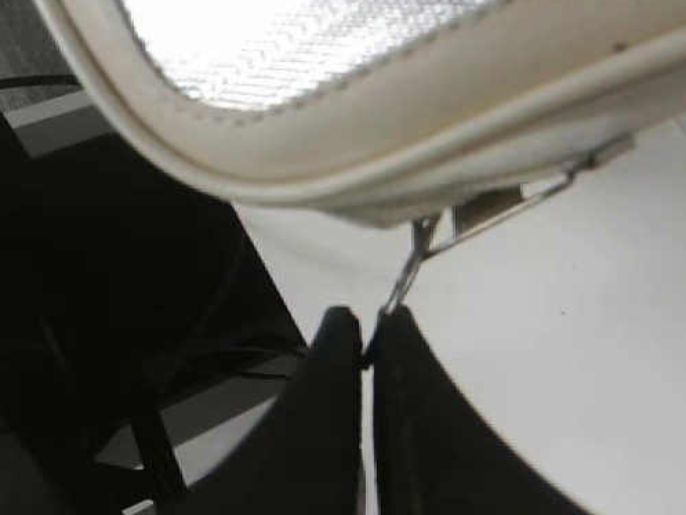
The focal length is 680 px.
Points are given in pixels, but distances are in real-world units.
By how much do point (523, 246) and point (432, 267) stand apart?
1.30 inches

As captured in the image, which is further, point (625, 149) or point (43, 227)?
point (43, 227)

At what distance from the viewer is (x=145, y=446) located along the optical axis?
1.399ft

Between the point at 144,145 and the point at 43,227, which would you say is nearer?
the point at 144,145

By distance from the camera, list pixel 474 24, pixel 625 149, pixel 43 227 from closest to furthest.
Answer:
pixel 474 24
pixel 625 149
pixel 43 227

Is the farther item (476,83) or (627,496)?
(627,496)

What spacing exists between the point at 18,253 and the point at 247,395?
0.626ft

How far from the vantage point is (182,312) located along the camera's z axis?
46.5cm

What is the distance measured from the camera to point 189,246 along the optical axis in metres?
0.46

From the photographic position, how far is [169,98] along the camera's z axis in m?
0.10

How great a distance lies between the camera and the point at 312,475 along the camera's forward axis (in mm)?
73

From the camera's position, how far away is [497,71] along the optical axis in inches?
3.34

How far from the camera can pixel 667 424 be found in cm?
21.4

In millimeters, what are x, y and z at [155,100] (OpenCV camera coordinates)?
(-26, -22, 97)

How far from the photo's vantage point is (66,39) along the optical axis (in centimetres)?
9.9

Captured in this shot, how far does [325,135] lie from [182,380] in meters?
0.43

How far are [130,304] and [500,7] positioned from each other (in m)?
0.41

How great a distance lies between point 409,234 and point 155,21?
0.507 ft

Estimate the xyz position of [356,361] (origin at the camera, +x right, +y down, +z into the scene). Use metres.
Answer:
(0.002, 0.015, 0.099)

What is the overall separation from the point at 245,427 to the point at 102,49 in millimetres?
455

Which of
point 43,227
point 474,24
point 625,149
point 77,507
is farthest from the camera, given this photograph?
point 43,227

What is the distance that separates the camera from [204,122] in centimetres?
9.5

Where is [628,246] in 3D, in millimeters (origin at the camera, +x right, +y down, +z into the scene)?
(89, -3, 207)
